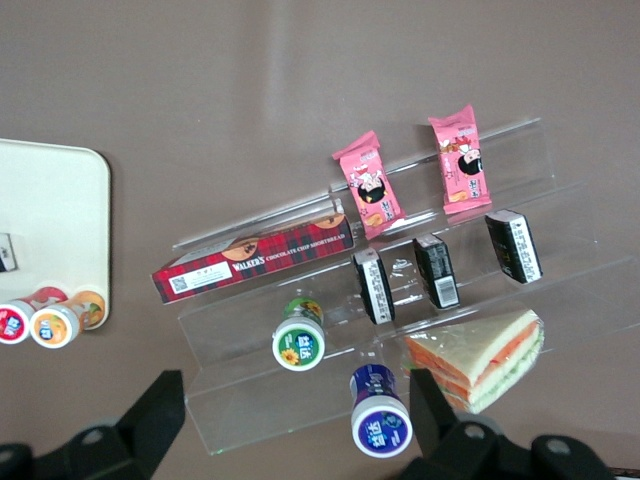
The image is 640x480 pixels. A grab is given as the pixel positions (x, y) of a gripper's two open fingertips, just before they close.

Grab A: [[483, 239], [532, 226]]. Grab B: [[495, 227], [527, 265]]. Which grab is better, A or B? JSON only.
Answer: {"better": "A", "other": "too_narrow"}

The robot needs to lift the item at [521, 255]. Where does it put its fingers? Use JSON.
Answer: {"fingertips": [[484, 256], [537, 230]]}

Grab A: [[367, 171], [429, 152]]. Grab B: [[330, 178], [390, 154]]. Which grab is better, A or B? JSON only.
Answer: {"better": "B", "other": "finger_hits_object"}

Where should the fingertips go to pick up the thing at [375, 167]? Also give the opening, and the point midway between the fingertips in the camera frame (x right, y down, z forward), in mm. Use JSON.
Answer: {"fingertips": [[340, 181], [385, 166]], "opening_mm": 60, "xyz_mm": [50, -86, 498]}

